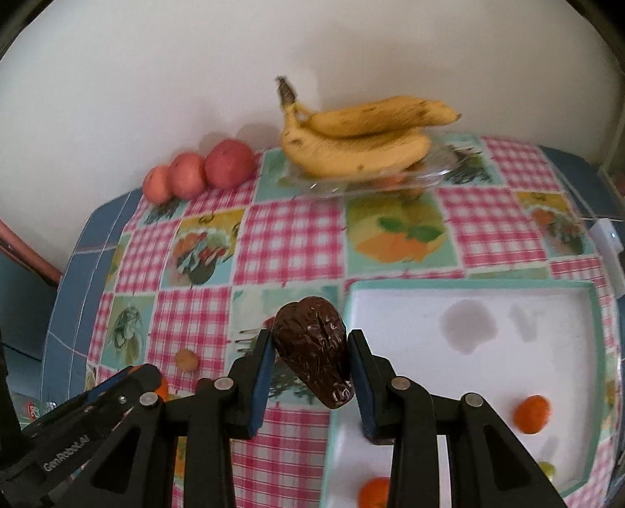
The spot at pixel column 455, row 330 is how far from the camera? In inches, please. Somewhere near 7.5 inches.
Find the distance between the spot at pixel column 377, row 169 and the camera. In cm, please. Around 24.1 centimetres.
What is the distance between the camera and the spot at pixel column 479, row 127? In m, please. 0.312 metres from the camera.
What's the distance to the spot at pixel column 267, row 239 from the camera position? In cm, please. It's roughly 29.0 centimetres from the lens.
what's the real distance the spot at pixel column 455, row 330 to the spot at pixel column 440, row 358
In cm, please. That's roughly 3.0 centimetres.
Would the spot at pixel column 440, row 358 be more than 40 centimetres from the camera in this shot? Nope.
